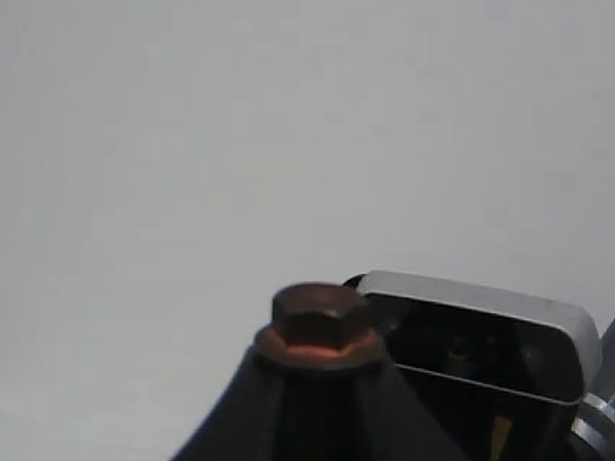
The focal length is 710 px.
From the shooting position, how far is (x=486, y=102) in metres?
0.613

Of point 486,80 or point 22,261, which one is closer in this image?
point 486,80

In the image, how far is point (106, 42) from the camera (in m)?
0.684

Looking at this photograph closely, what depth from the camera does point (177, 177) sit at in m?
0.700

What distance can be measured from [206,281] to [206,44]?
0.233m

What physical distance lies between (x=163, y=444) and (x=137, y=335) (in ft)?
0.398

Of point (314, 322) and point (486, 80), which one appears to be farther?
point (486, 80)

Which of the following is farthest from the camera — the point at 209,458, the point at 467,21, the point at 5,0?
the point at 5,0

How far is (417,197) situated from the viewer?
649 millimetres

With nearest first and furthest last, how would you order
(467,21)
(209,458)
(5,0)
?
1. (209,458)
2. (467,21)
3. (5,0)

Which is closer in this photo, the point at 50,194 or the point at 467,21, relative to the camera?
the point at 467,21

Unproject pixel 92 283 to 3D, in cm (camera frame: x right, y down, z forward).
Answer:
(-22.5, 5.5, 75.0)

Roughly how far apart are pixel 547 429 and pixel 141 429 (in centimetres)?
63.2

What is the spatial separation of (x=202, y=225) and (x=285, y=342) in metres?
0.610

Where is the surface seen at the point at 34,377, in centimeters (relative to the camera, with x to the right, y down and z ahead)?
(-29.8, 16.0, 79.3)

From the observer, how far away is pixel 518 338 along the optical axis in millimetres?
207

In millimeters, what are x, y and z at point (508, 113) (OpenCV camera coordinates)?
(172, -100, 612)

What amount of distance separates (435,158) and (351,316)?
54.9cm

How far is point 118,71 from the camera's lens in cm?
68.9

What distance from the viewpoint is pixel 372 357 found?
0.105m

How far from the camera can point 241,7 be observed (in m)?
0.646

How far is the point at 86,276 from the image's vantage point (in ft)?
2.458

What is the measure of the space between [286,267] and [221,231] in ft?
0.242
